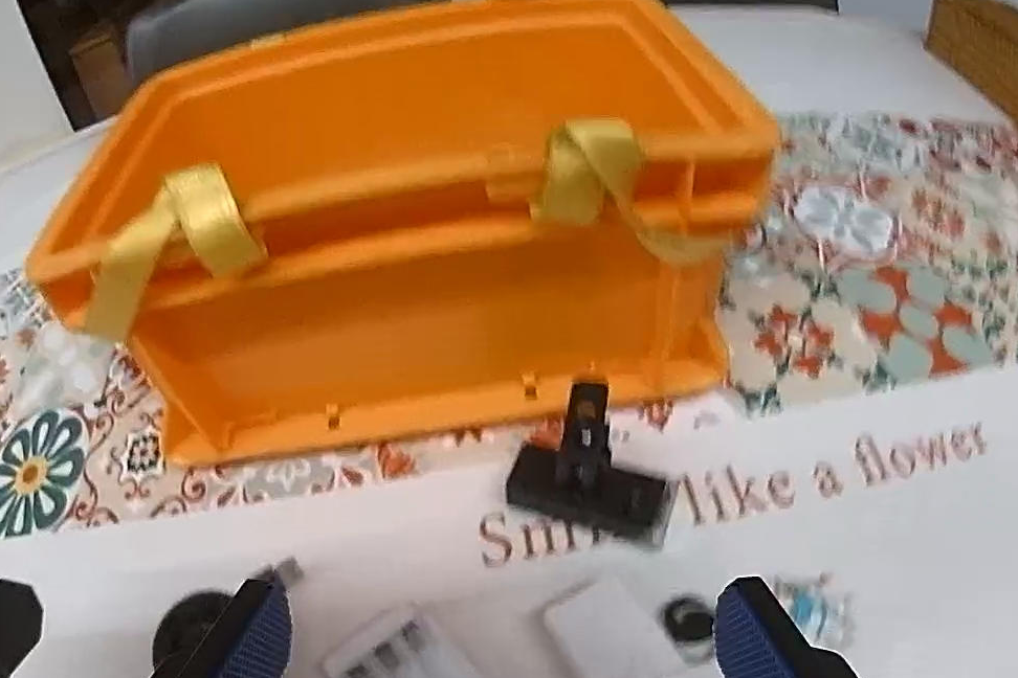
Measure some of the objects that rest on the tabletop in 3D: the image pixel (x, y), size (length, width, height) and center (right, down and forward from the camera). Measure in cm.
- black clip: [576, 481], [6.7, 4.5, 4.8], [3.6, 5.5, 26.3] cm

